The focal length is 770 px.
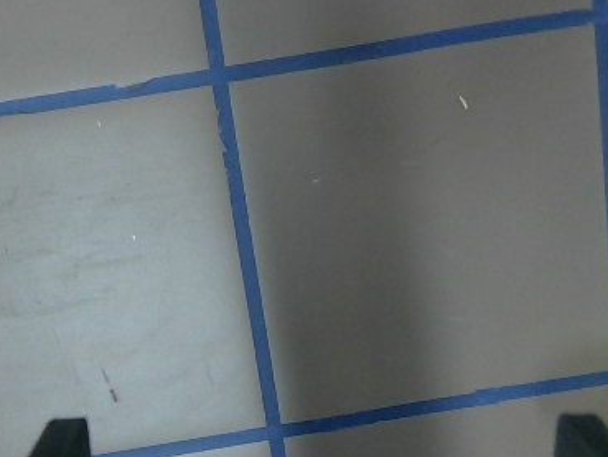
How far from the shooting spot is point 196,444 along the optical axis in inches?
20.56

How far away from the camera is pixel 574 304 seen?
1.728 feet

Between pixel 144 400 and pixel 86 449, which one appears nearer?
pixel 86 449

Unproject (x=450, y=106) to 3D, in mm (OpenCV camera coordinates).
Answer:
(93, -77, 498)

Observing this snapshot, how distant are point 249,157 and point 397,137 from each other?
9.6cm

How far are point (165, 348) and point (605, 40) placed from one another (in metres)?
0.345

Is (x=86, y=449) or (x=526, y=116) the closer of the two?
(x=86, y=449)

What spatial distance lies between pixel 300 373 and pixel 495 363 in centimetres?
13.3

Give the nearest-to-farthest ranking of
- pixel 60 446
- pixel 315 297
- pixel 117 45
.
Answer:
pixel 60 446 → pixel 117 45 → pixel 315 297

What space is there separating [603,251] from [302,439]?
23.8 cm

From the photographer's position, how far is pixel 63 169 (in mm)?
484

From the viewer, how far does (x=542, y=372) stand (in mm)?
533

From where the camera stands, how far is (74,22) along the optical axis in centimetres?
47.0

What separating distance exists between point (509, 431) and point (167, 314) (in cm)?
25.0

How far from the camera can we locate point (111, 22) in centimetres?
47.2

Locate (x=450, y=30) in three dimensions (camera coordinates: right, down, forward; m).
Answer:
(0.091, -0.123, 0.490)

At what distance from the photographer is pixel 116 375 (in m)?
0.509

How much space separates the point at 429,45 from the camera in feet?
1.608

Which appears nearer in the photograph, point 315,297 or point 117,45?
point 117,45

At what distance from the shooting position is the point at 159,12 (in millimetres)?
473

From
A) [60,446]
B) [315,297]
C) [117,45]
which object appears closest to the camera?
[60,446]

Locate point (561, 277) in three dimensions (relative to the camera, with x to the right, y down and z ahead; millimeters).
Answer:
(171, 33, 523)

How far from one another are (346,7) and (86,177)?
0.195m
